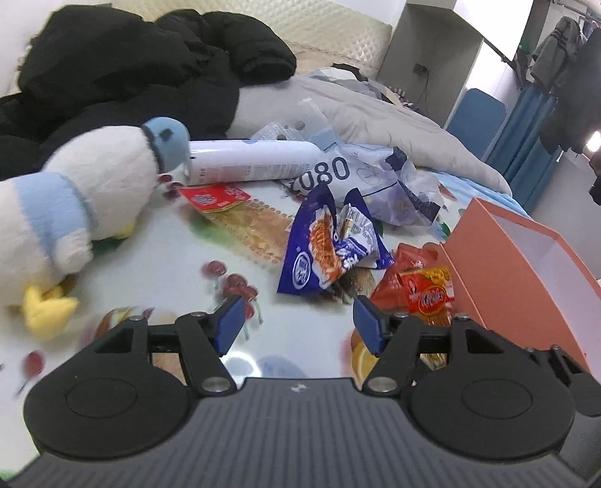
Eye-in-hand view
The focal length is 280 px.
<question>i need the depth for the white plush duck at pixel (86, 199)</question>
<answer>17.4 centimetres</answer>
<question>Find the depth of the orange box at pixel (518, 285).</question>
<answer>22.6 centimetres</answer>
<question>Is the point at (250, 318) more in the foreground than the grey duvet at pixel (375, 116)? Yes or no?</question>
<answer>yes</answer>
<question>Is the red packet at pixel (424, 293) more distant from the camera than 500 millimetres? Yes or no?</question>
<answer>no</answer>
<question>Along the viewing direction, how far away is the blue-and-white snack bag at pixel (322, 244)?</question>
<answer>27.5 centimetres</answer>
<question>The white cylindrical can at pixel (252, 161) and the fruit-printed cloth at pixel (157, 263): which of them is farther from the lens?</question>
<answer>the white cylindrical can</answer>
